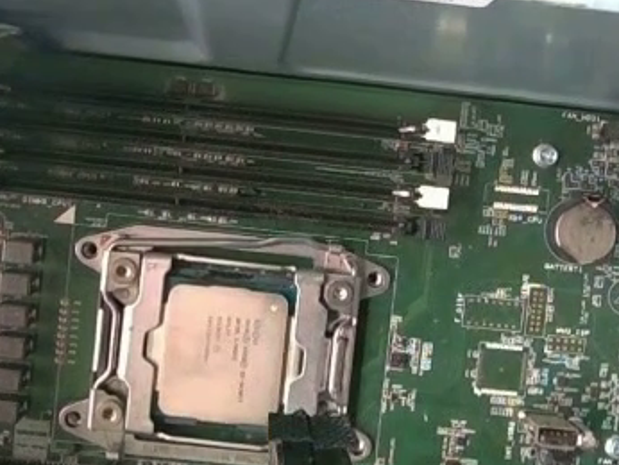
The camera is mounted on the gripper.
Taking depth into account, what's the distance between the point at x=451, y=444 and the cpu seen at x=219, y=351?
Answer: 86 millimetres.
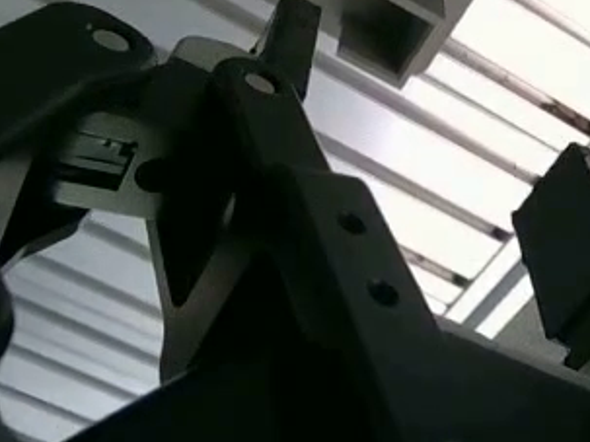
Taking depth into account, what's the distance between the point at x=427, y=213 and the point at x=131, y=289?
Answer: 184 millimetres.
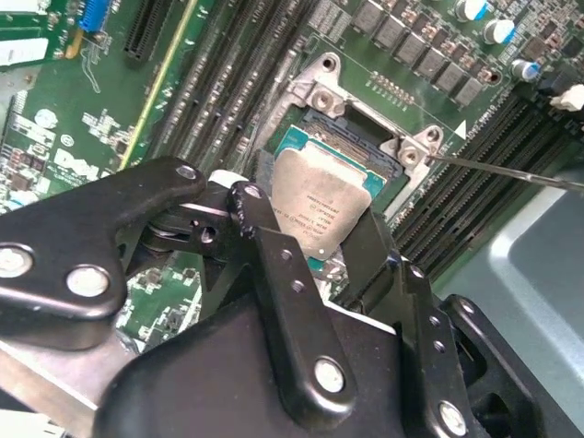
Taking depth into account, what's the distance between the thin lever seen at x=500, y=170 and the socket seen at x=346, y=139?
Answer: 63 millimetres.
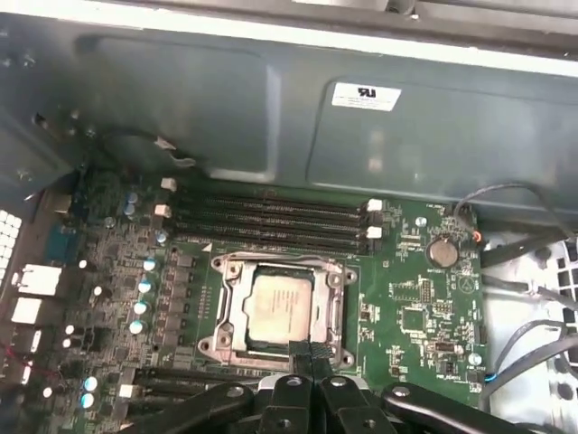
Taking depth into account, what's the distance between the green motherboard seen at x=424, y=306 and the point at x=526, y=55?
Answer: 172 millimetres.
